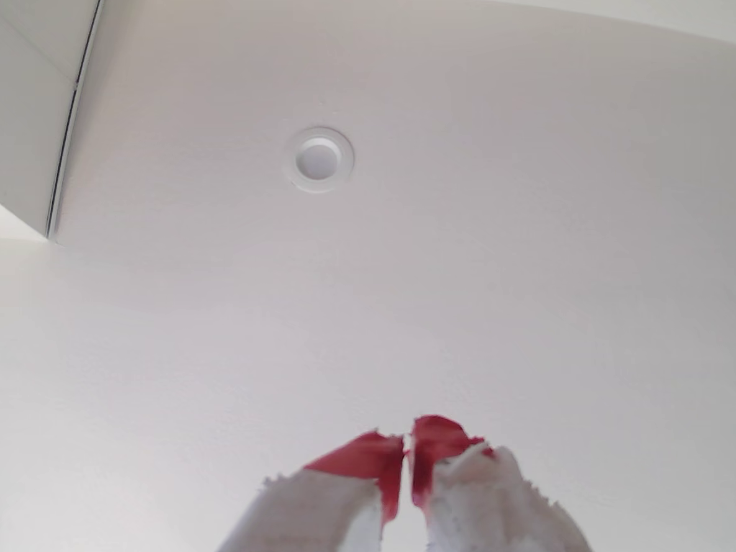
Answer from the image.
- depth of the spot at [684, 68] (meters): 1.64
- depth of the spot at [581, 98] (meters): 1.62
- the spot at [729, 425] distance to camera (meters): 1.48
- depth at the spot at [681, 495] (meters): 1.46
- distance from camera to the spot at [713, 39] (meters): 1.66
